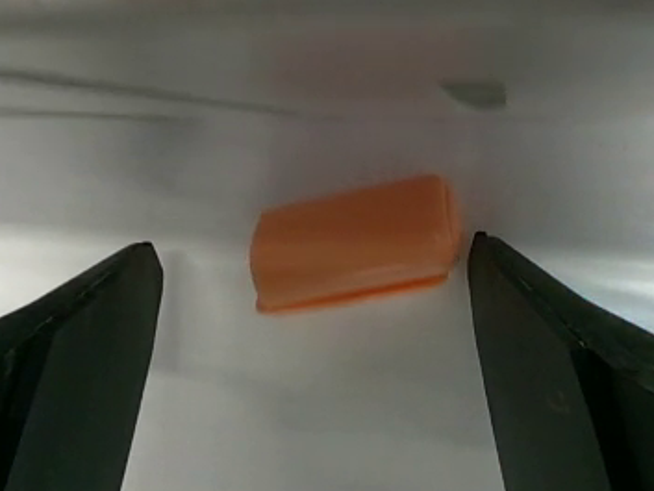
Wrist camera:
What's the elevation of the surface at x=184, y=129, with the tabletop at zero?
Its height is 0.000 m.
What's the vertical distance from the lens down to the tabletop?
The camera is at 0.152 m.
